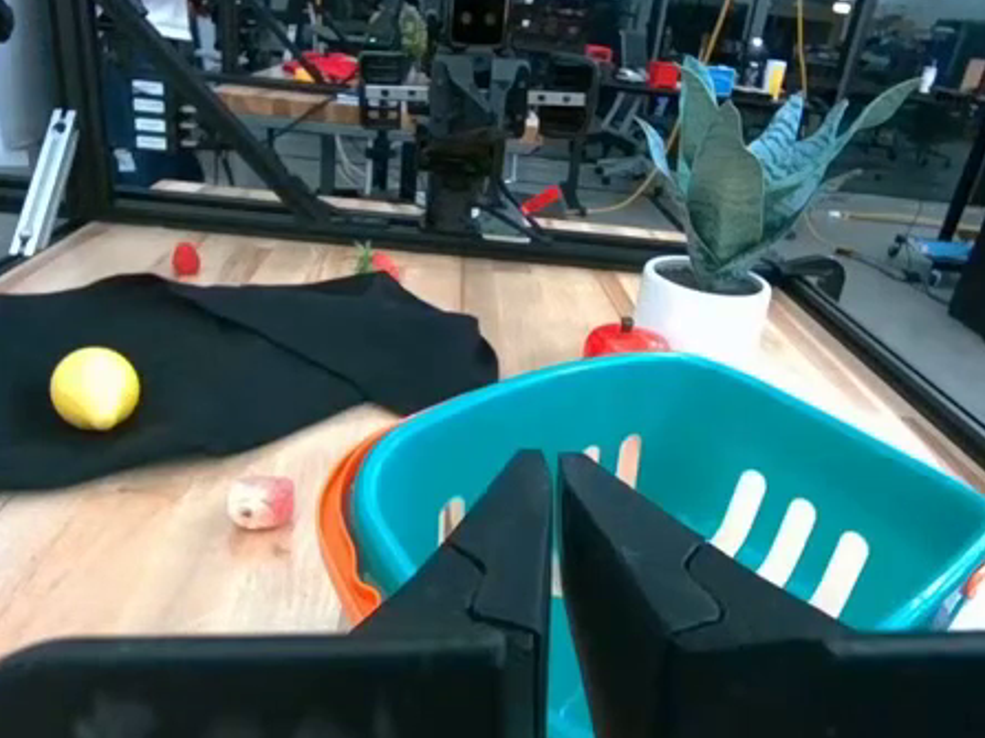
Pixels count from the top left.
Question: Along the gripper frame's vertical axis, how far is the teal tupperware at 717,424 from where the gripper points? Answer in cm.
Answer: 9.9 cm down

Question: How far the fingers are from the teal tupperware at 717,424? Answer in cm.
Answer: about 26.8 cm

